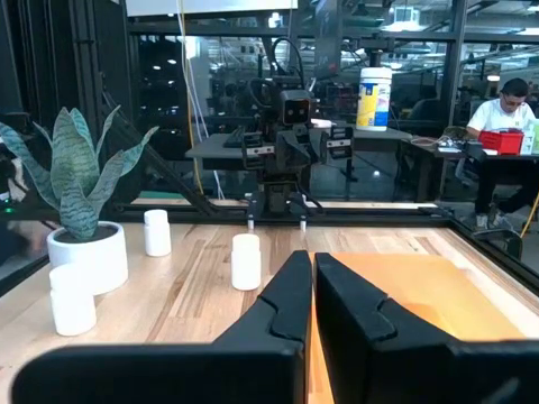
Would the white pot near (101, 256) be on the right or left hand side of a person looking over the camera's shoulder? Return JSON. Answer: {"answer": "left"}
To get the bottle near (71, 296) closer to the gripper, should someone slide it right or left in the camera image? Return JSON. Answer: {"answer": "right"}
